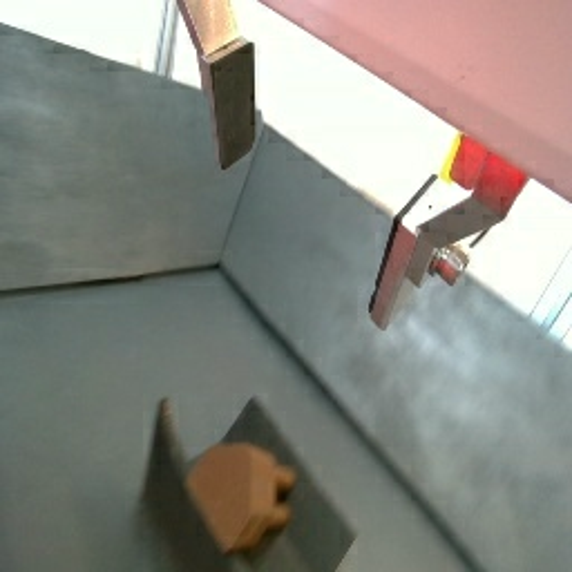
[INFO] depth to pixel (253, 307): 48.7 cm
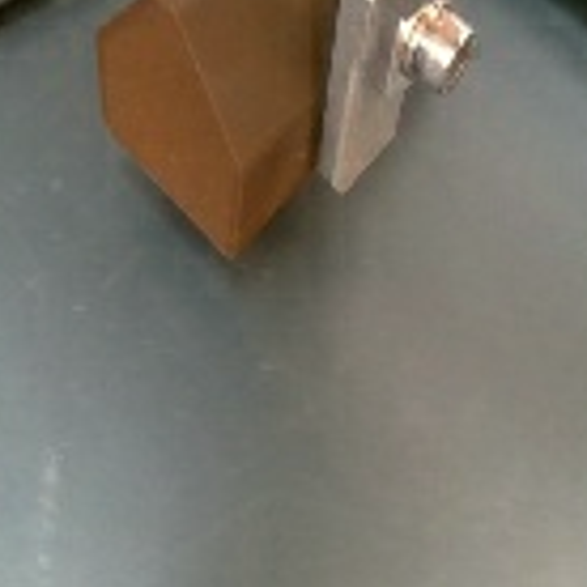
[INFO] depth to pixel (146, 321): 13.8 cm
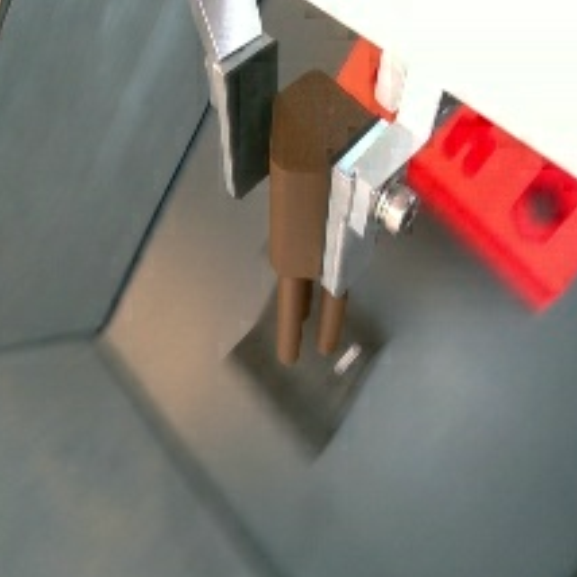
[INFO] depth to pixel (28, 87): 43.5 cm
